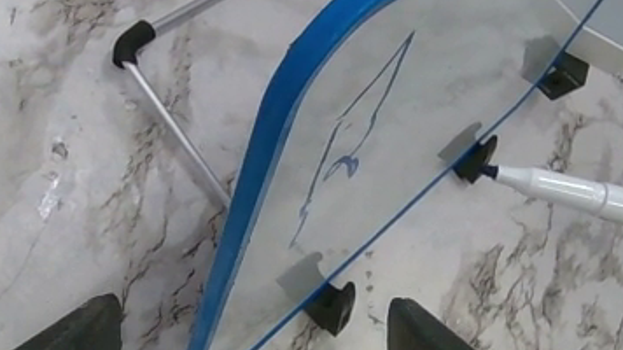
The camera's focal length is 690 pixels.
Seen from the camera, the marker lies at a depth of 182 mm.
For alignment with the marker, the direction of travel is right.
